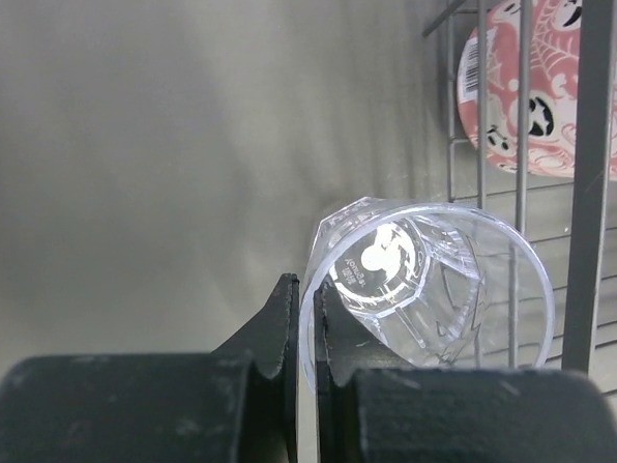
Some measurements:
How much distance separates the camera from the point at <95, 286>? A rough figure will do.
8 inches
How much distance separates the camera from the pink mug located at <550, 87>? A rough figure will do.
6 inches
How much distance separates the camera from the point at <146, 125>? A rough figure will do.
7 inches
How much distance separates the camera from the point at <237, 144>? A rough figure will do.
8 inches
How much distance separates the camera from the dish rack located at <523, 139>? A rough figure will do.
6 inches
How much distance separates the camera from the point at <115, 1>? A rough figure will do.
7 inches
